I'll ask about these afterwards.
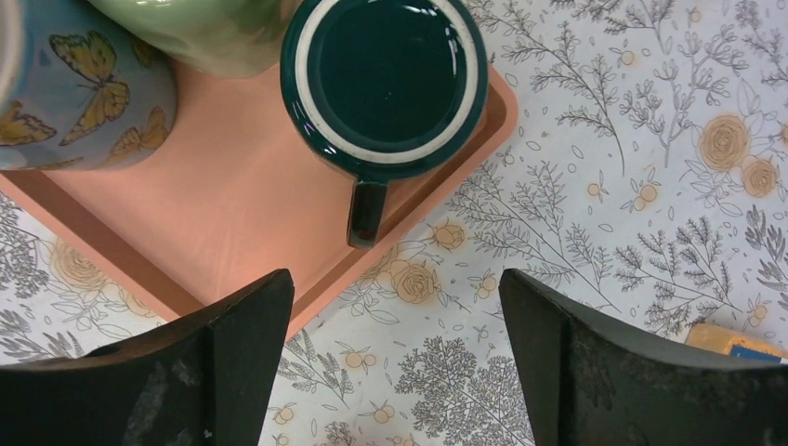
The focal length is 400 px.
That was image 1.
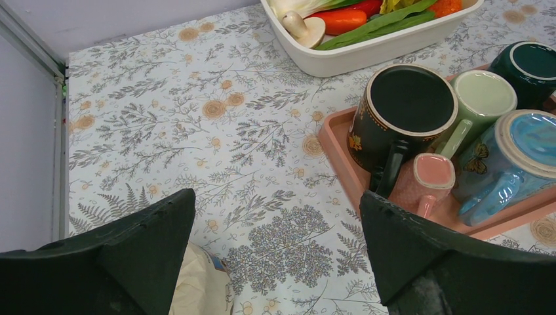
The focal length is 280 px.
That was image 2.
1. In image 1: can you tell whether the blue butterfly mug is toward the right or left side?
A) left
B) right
A
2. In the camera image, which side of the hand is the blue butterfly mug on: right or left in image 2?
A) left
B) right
B
